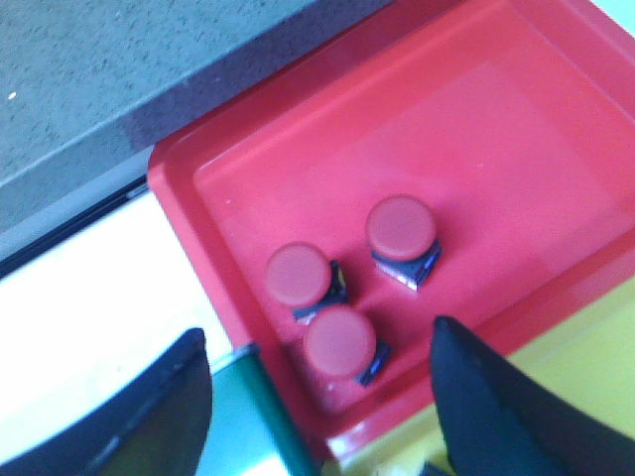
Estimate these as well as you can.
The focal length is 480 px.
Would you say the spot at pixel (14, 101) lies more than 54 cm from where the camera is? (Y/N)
N

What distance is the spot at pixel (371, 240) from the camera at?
Roughly 26.2 cm.

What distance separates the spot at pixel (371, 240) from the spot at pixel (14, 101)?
approx 24.4 cm

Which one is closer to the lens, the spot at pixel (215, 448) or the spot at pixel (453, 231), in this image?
The spot at pixel (215, 448) is nearer.

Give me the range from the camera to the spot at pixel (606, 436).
Roughly 6.7 cm.

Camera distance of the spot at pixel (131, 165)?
About 35.7 cm from the camera.

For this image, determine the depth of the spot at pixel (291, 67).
I'd estimate 35.7 cm.

